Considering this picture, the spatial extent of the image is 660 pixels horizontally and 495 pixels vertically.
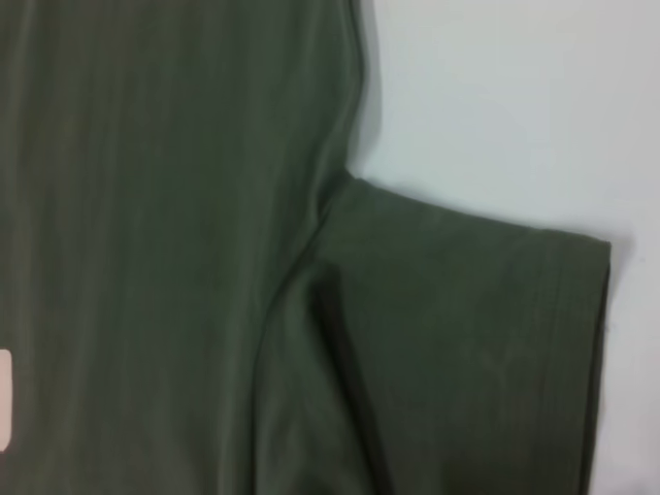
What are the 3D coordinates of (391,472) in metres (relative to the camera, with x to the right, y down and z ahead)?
(0.018, 0.073, 0.205)

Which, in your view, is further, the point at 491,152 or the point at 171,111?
the point at 171,111

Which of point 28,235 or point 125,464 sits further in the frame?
point 28,235

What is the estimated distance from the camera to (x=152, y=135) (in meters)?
0.28

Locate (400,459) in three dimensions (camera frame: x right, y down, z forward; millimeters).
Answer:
(21, 69, 205)

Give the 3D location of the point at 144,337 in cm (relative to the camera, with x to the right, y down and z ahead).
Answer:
(-7.8, 3.6, 25.7)

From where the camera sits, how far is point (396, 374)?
213 mm

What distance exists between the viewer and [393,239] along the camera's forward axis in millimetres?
225

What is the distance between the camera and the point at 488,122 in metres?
0.23

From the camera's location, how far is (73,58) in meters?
0.32

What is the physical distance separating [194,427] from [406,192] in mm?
119

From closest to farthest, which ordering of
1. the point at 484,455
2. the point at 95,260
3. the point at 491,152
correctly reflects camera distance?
1. the point at 484,455
2. the point at 491,152
3. the point at 95,260

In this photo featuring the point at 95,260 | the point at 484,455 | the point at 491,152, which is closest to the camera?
the point at 484,455

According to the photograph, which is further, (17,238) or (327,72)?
(17,238)

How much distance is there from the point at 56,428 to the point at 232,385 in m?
0.09

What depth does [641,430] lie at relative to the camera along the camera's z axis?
0.608ft

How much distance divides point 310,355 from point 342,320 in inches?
0.67

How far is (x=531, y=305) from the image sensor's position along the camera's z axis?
20.2 centimetres

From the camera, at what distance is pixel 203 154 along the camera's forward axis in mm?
270

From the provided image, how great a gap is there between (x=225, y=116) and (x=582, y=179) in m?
0.15

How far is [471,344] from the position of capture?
20.6 cm

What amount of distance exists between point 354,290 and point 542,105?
0.09 metres

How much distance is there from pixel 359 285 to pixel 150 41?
0.548ft
